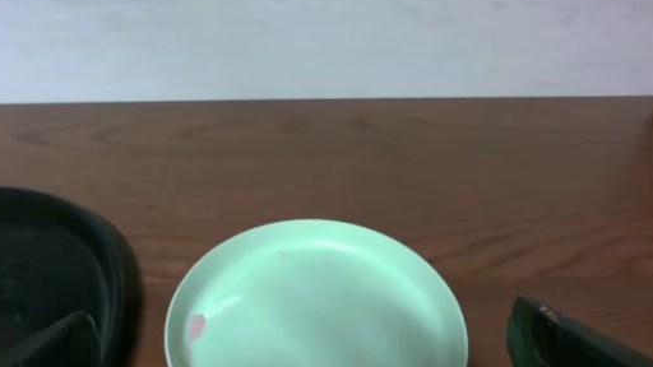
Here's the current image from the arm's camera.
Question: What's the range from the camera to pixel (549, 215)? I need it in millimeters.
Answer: About 418 mm from the camera.

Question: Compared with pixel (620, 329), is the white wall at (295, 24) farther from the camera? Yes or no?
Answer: Yes.

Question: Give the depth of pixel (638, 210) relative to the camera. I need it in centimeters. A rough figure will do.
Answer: The depth is 43 cm.

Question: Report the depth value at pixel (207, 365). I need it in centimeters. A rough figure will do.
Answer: It's about 25 cm away.

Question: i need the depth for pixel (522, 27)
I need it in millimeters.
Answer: The camera is 591 mm from pixel (522, 27).

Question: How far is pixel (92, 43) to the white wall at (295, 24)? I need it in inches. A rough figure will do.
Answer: roughly 11 in

